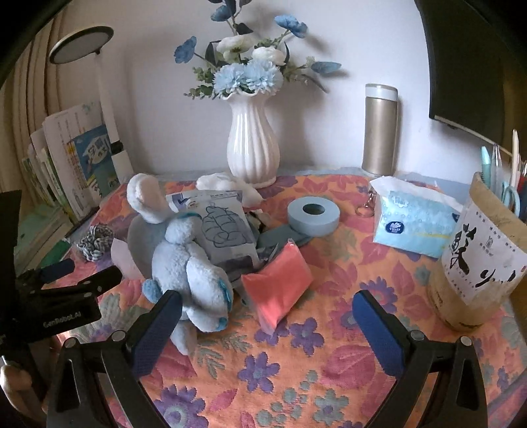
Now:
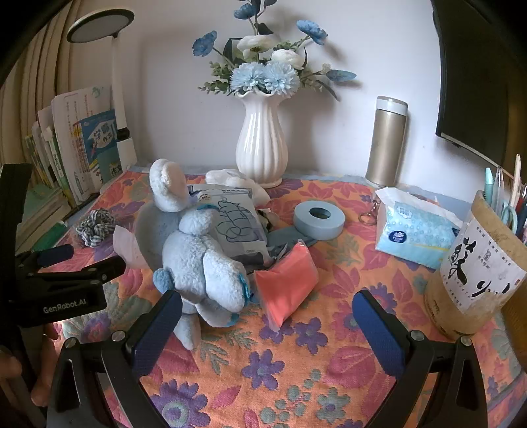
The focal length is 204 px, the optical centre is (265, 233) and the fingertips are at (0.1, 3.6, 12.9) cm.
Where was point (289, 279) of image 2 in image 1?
[279, 280]
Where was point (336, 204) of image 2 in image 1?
[331, 198]
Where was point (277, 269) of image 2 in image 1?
[266, 271]
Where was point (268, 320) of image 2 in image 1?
[261, 322]
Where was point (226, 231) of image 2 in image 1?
[213, 237]
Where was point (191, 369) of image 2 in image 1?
[189, 374]
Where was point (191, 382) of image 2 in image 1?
[189, 387]
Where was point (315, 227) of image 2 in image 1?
[309, 223]
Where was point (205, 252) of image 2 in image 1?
[188, 260]
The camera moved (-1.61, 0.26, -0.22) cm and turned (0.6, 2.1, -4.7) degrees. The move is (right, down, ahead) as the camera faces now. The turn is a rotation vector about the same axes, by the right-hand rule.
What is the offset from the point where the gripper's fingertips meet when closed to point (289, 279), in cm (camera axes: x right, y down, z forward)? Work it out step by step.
Match in image 1: (279, 280)
Lens distortion: small
With the camera's turn undone = (279, 280) rotated by (-0.6, -2.1, 4.7) degrees = (268, 283)
Disparity in x = 268 - 289 = -21 px
Pixels from centre = 268 - 265 = 3 px
Depth = (focal length × move right - pixels from centre × move ahead) / disparity = (204 × (-1.61) - 3 × (-0.22)) / (-21) = (-328.44 - (-0.66)) / (-21) = -327.78 / (-21) = 15.6 cm
Right of the camera = (x - centre x) × depth / focal length = (289 - 265) × 15.6 / 204 = 1.8 cm
Down from the camera = (y - centre y) × depth / focal length = (279 - 233) × 15.6 / 204 = 3.5 cm
Offset = (right, down, depth) - fingertips = (1.8, 3.5, 15.6) - (0.1, 3.6, 12.9) = (1.7, -0.1, 2.7) cm
Is that point where the fingertips would close? no
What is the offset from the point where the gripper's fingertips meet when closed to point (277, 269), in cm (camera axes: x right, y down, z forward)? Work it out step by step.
Match in image 1: (266, 271)
Lens distortion: small
With the camera's turn undone = (266, 271) rotated by (-0.6, -2.1, 4.7) degrees = (255, 273)
Disparity in x = 255 - 277 = -22 px
Pixels from centre = 255 - 265 = -10 px
Depth = (focal length × move right - pixels from centre × move ahead) / disparity = (204 × (-1.61) - (-10) × (-0.22)) / (-22) = (-328.44 - 2.2) / (-22) = -330.64 / (-22) = 15.0 cm
Right of the camera = (x - centre x) × depth / focal length = (277 - 265) × 15.0 / 204 = 0.9 cm
Down from the camera = (y - centre y) × depth / focal length = (269 - 233) × 15.0 / 204 = 2.6 cm
Offset = (right, down, depth) - fingertips = (0.9, 2.6, 15.0) - (0.1, 3.6, 12.9) = (0.8, -1.0, 2.1) cm
Is that point where the fingertips would close? no
